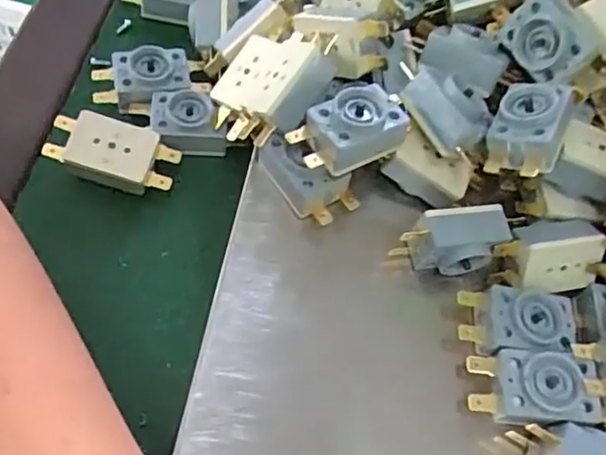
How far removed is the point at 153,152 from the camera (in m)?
0.265

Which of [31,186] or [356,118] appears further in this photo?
[31,186]

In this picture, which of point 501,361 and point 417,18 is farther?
point 417,18

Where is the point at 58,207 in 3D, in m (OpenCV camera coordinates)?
(-0.113, -0.009, 0.269)

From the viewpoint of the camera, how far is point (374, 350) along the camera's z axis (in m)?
0.245

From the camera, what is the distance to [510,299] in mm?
240

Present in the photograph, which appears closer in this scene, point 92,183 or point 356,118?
point 356,118

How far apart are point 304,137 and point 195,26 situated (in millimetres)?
132

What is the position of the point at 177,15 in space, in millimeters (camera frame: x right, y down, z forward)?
(-69, -117, 320)

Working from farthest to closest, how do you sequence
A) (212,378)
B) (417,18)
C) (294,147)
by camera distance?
(417,18) > (294,147) > (212,378)

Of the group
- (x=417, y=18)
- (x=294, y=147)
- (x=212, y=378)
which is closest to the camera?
(x=212, y=378)

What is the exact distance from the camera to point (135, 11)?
32.5 centimetres

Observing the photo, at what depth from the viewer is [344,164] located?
23.9 centimetres

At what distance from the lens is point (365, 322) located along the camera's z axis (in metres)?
0.247

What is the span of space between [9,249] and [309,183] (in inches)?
4.66

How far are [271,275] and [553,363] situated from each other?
117 millimetres

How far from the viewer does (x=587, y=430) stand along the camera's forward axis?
21.7 cm

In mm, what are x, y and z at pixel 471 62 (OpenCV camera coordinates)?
(76, -75, 262)

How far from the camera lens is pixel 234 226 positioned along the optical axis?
253 millimetres

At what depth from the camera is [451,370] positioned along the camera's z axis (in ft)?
0.818

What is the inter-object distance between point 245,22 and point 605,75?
0.167 metres

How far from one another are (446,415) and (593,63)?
0.543 ft

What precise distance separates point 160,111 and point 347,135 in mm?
100
